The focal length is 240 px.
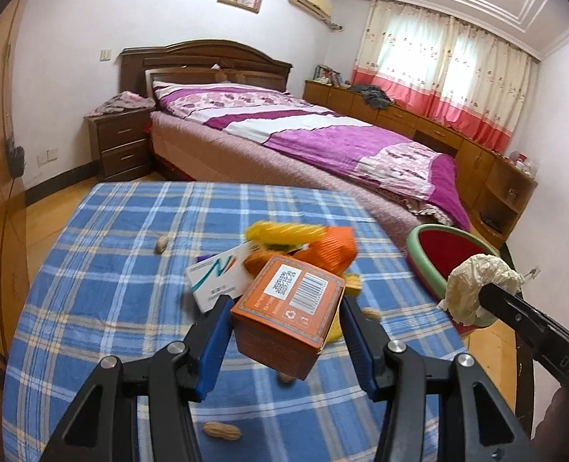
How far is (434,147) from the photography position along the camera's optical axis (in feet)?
7.989

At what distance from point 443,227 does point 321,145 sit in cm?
64.5

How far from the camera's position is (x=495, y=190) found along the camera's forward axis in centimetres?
178.4

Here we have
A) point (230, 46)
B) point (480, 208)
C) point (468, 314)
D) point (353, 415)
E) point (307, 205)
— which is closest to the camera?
point (468, 314)

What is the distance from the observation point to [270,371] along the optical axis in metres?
0.195

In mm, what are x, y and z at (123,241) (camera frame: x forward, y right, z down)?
(283, -223, 13)

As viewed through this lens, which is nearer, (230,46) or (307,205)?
(307,205)

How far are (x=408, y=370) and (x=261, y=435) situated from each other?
15.7 centimetres

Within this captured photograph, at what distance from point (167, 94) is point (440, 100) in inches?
120.47

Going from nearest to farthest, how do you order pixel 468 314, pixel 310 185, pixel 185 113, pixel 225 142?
pixel 468 314, pixel 310 185, pixel 225 142, pixel 185 113

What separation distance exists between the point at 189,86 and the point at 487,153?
3031 millimetres

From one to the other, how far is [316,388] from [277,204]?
31.8 cm

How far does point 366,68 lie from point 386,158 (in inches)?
104.45

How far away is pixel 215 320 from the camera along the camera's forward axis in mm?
94

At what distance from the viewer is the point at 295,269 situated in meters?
0.122

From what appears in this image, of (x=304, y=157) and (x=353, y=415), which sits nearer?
(x=353, y=415)

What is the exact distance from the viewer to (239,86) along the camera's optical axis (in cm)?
199.9

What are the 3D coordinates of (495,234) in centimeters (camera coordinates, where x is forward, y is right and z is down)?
(173.3, 208.8, 1.2)

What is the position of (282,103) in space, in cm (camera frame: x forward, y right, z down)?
(204.8, -2.5, -118.8)

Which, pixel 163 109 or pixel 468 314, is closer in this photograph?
pixel 468 314

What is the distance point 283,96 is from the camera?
7.581ft

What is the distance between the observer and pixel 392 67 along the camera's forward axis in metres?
2.576

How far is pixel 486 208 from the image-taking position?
1971 millimetres
